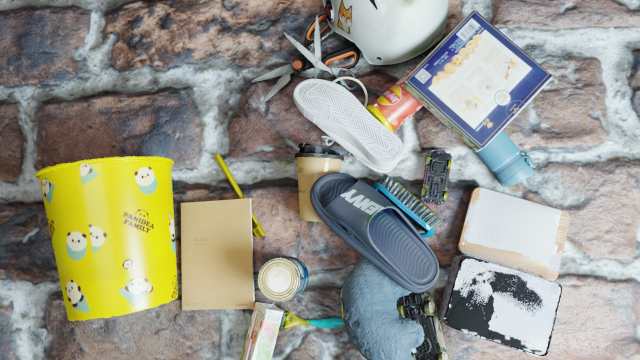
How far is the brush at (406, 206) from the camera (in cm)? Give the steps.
Opposite edges: (380, 179), (434, 232)
Real span across the line of sight ~ 14.1 cm
Span in the image = sqrt((434 - 380)**2 + (232 - 179)**2) = 76 px
Focal length ~ 460 px
Distance = focal length * real span / span in the image = 460 * 14.1 / 76 = 85.3 cm
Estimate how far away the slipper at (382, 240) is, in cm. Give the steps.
Opposite edges: (315, 180), (436, 280)
Real span across the line of sight ~ 26.6 cm
Span in the image = sqrt((436 - 315)**2 + (280 - 180)**2) = 157 px
Distance = focal length * real span / span in the image = 460 * 26.6 / 157 = 77.9 cm
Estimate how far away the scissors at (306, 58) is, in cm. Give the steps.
Opposite edges: (252, 81), (359, 50)
Real span across the line of sight ~ 22.7 cm
Span in the image = sqrt((359 - 252)**2 + (81 - 50)**2) = 111 px
Distance = focal length * real span / span in the image = 460 * 22.7 / 111 = 94.1 cm
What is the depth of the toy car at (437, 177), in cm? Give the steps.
Opposite edges: (440, 149), (432, 204)
Real span across the line of sight ~ 10.6 cm
Span in the image = sqrt((440 - 432)**2 + (204 - 149)**2) = 56 px
Distance = focal length * real span / span in the image = 460 * 10.6 / 56 = 87.1 cm
